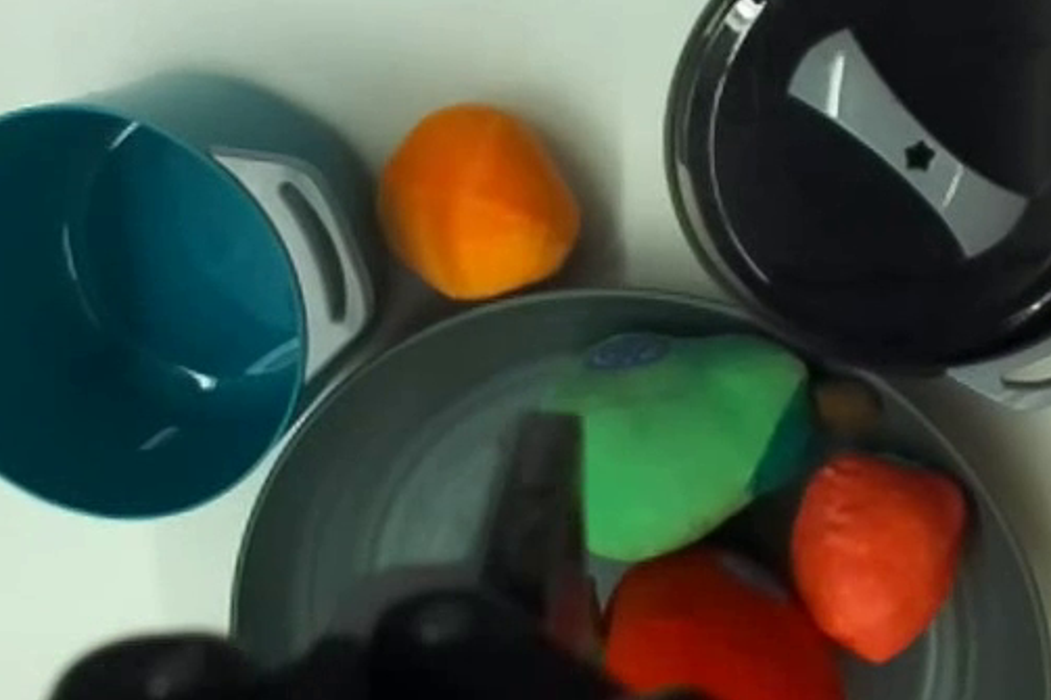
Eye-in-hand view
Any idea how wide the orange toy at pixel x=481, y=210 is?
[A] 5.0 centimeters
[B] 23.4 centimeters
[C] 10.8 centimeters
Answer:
A
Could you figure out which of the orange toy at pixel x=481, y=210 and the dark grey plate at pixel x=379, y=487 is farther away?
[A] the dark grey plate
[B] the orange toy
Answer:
A
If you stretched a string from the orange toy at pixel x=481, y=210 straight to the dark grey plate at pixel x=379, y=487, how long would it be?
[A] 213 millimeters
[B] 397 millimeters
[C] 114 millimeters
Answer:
C
